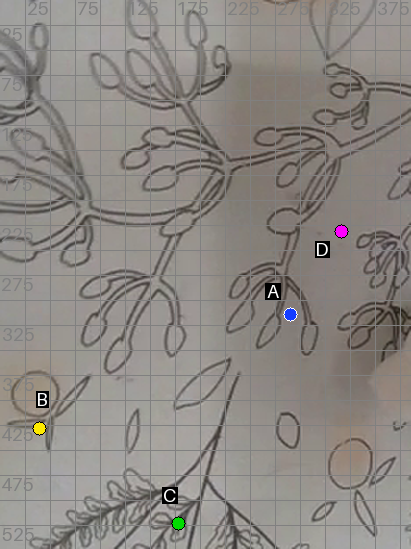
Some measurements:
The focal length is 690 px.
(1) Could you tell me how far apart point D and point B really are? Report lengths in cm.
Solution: 5.8 centimetres
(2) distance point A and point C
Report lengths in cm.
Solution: 3.9 centimetres
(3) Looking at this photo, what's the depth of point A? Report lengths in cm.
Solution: 11.4 centimetres
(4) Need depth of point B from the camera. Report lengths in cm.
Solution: 10.3 centimetres
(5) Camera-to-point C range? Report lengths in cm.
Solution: 10.9 centimetres
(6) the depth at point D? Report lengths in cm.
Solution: 11.6 centimetres
